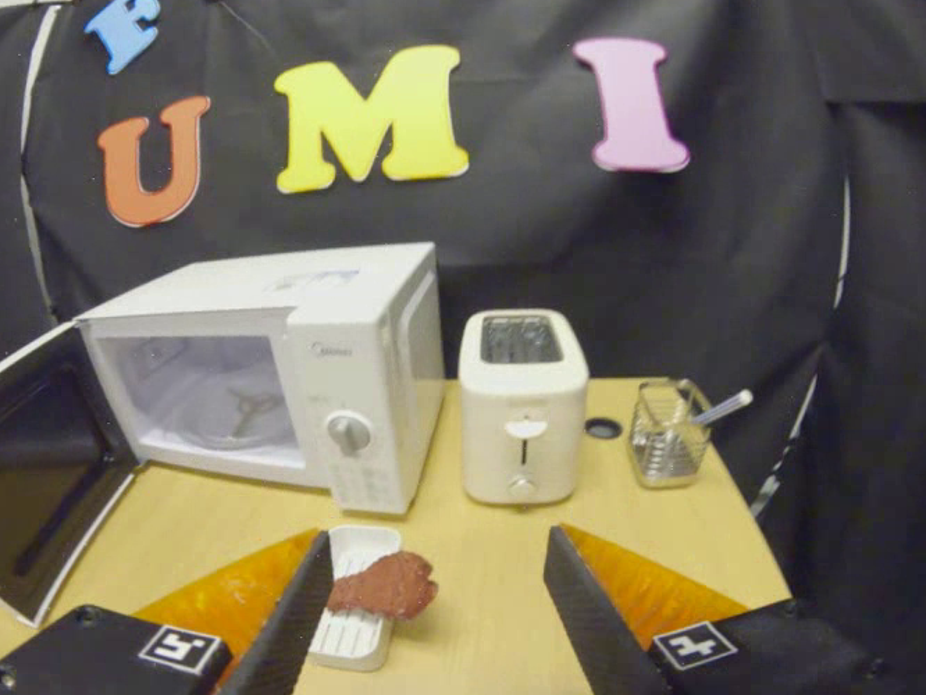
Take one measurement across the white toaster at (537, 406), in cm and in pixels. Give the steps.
Real size ≈ 11.4 cm
Opposite edges: (462, 406), (584, 406)
Apparent size = 584 − 462 = 122 px
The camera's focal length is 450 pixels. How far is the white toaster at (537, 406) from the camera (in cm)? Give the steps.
Distance = focal length × real size / apparent size = 450 × 11.4 / 122 = 42.0 cm
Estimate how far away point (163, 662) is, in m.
0.053
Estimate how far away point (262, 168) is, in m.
0.729
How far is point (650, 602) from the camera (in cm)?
8.5
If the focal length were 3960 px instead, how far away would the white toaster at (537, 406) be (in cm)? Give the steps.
Distance = focal length × real size / apparent size = 3960 × 11.4 / 122 = 370.0 cm
